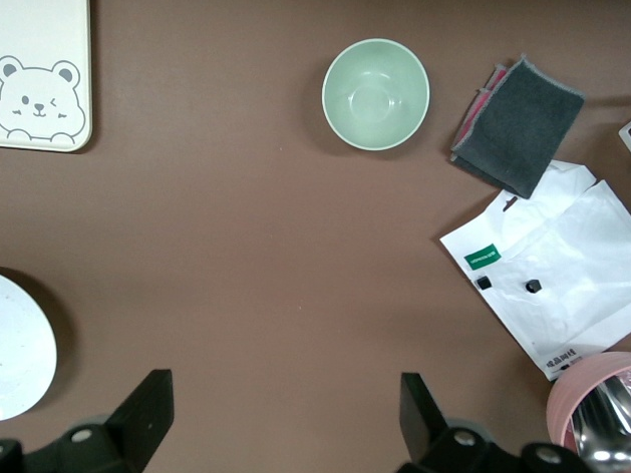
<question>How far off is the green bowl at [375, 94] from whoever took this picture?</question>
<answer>Approximately 0.478m.</answer>
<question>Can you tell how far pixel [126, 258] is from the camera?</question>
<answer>Approximately 0.527m.</answer>
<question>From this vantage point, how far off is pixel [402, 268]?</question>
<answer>Approximately 0.525m.</answer>
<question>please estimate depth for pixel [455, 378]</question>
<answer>Approximately 0.550m.</answer>
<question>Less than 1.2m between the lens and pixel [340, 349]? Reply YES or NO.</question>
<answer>YES.</answer>
